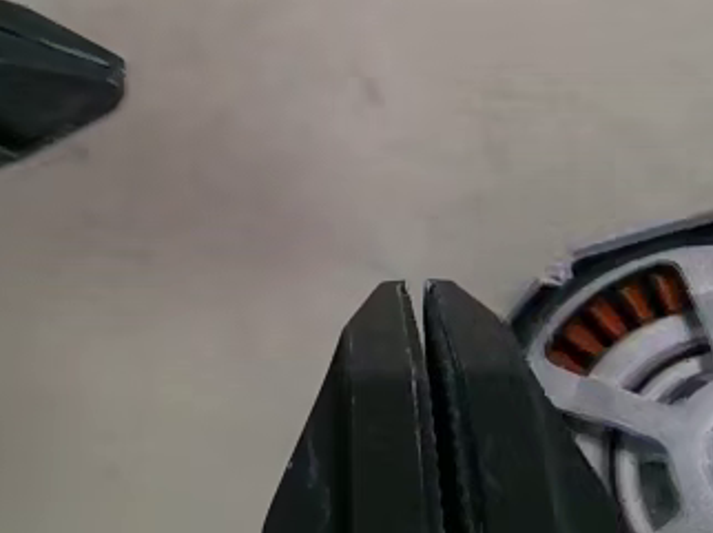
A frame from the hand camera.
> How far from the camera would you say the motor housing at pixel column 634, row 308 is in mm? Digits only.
145
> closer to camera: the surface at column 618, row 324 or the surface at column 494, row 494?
surface at column 494, row 494
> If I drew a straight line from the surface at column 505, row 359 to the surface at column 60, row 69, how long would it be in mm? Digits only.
77
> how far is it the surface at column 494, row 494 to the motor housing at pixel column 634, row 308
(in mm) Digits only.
84
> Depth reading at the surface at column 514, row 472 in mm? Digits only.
71
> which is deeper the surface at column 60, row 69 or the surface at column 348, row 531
surface at column 60, row 69
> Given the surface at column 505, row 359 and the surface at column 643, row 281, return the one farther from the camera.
surface at column 643, row 281
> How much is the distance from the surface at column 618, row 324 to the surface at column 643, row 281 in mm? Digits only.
8
